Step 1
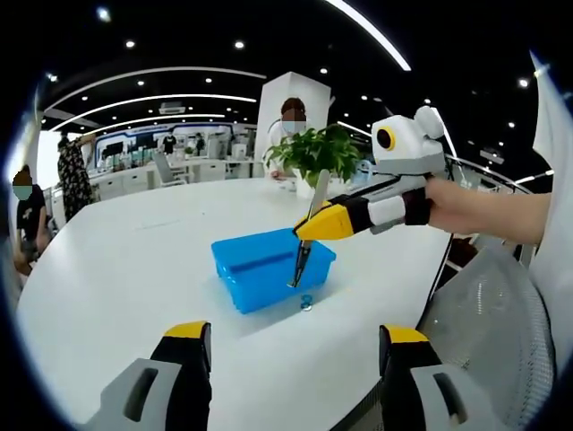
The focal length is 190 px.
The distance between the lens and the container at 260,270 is 319 millimeters.
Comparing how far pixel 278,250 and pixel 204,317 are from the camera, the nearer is pixel 204,317.
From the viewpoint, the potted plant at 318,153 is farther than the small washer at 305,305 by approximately 373 millimeters.
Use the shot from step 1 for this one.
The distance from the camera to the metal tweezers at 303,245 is 177 millimeters.
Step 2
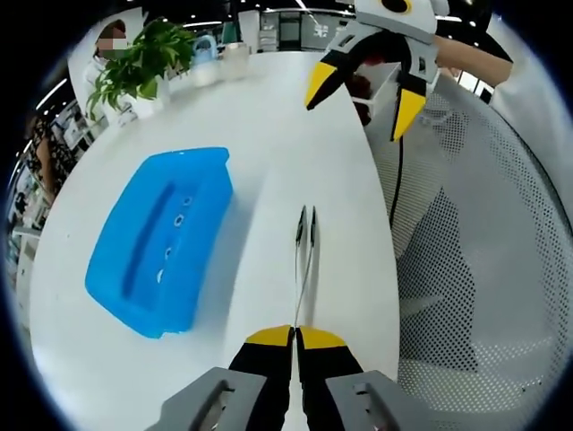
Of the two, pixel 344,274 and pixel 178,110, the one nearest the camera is pixel 344,274.
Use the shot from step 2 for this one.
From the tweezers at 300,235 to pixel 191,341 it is 138 millimeters.
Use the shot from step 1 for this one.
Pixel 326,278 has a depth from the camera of 314 millimeters.
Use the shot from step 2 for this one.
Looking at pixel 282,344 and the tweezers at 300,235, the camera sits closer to pixel 282,344.
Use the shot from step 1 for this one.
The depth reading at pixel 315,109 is 2830 millimeters.
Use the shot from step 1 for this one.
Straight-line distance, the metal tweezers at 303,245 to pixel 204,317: 167 millimeters.
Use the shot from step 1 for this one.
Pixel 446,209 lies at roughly 161 millimeters from the camera.
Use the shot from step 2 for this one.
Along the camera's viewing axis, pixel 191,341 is 124 millimeters out.
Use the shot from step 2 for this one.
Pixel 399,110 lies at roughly 104 millimeters from the camera.
